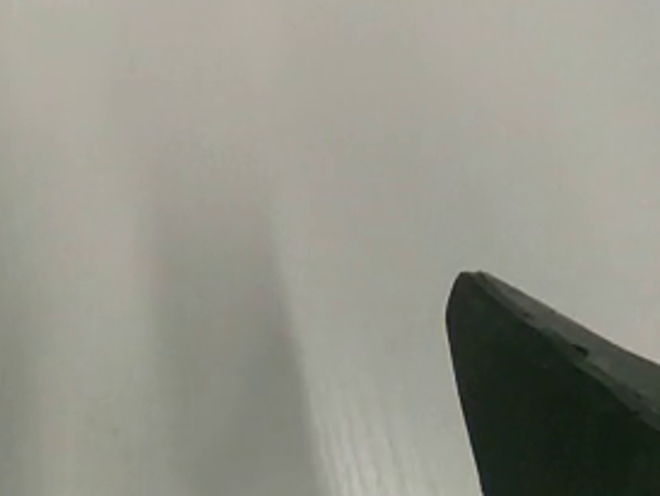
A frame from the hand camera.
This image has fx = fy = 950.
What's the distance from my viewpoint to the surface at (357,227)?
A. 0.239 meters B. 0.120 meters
A. 0.239 meters
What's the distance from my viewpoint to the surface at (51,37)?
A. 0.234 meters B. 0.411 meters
A. 0.234 meters
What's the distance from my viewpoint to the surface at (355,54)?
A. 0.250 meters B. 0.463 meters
A. 0.250 meters
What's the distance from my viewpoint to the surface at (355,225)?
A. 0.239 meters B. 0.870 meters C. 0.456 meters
A. 0.239 meters
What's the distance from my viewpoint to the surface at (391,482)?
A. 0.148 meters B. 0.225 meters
B. 0.225 meters
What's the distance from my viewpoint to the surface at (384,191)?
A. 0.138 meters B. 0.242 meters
B. 0.242 meters
